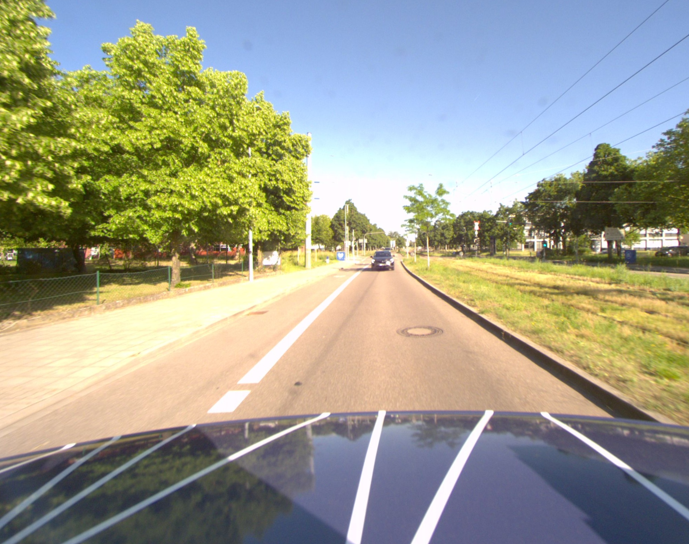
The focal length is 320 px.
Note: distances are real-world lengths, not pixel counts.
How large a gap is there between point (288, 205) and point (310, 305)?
931cm

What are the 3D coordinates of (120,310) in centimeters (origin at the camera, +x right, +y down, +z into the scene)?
(-578, 97, 922)

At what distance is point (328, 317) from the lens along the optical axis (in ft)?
27.7

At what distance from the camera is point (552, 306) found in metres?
9.14

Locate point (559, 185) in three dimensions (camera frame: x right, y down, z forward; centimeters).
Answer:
(3348, -1340, 4466)

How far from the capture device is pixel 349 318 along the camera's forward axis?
8047mm

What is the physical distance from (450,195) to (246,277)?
13004 millimetres

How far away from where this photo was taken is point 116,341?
21.6 ft

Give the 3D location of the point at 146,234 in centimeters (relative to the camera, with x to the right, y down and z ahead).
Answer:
(-632, -127, 1115)

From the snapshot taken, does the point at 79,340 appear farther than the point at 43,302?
No

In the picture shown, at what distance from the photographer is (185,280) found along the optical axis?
53.6 feet

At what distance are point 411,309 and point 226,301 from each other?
19.4 feet

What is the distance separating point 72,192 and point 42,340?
3.61 m

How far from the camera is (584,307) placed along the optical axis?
8.48 m

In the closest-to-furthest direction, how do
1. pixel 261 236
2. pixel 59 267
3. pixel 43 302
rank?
pixel 43 302, pixel 261 236, pixel 59 267

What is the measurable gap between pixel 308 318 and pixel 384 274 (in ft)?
51.4

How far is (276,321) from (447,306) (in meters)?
4.84

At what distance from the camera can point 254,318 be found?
351 inches

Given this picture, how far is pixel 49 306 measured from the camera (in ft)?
33.1

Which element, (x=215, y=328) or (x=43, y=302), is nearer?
(x=215, y=328)

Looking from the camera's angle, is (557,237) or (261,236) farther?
(557,237)

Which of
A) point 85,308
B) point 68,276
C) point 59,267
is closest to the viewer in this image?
point 85,308

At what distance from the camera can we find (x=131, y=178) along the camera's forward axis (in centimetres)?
1181
